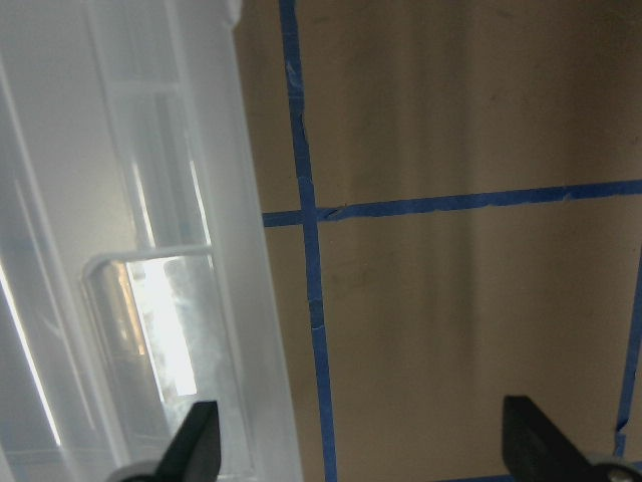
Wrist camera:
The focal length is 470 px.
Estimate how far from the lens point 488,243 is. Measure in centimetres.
around 33cm
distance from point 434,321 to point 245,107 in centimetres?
around 20cm
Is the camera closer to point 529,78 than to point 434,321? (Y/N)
Y
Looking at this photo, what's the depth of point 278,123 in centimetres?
around 30cm
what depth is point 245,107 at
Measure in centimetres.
around 29cm
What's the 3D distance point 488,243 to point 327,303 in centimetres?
around 12cm
